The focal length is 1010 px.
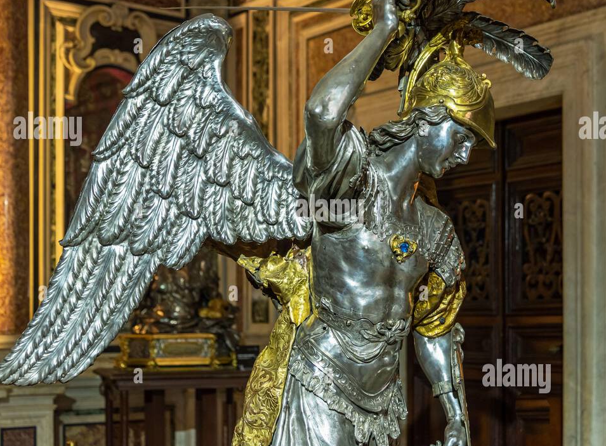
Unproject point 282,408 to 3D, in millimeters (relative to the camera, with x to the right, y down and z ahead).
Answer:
(-62, 565, 3048)

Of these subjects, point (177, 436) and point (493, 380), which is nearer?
point (493, 380)

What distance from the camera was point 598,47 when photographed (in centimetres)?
531

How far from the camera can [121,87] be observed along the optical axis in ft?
25.9

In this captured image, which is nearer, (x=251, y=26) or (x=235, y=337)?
(x=235, y=337)

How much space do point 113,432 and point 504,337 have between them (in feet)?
9.46

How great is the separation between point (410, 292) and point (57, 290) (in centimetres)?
109

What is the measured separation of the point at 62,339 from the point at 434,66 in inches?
55.1

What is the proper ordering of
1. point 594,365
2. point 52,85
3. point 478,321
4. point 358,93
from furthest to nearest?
point 52,85 → point 478,321 → point 594,365 → point 358,93

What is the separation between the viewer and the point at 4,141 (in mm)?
6973

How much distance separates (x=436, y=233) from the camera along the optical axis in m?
3.08

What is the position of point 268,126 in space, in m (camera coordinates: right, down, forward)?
(-0.26, -0.74, 7.70)

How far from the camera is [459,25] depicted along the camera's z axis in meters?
3.05

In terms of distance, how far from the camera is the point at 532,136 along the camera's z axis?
6031 mm

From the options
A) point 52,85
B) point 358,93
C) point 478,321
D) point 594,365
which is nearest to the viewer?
point 358,93

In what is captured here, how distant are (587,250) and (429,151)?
8.71 ft

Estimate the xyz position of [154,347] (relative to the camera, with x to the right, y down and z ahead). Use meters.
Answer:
(-0.94, 0.79, 6.40)

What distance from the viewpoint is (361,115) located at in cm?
681

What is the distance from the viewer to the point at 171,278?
6.72 metres

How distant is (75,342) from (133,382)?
10.4 ft

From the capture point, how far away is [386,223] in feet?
9.73

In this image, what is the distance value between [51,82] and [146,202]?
4780 mm

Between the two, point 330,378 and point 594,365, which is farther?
point 594,365
